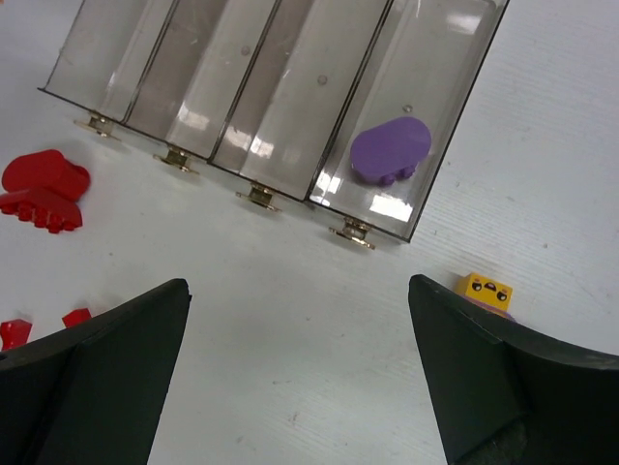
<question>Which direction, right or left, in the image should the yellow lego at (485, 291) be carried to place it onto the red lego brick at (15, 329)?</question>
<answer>Left</answer>
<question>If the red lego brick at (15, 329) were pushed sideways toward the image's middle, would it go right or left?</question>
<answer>Right</answer>
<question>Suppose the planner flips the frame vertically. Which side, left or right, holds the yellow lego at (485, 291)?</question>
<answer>Right</answer>
